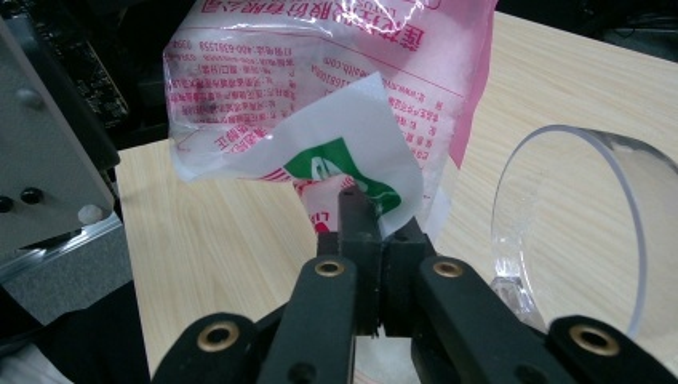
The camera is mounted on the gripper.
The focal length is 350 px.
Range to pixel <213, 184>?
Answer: 39.0 cm
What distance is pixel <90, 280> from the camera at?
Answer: 115.6 cm
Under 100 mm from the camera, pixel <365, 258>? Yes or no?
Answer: yes
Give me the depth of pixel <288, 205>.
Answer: 34.8 cm
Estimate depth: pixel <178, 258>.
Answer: 33.0 cm
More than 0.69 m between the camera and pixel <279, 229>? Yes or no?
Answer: no
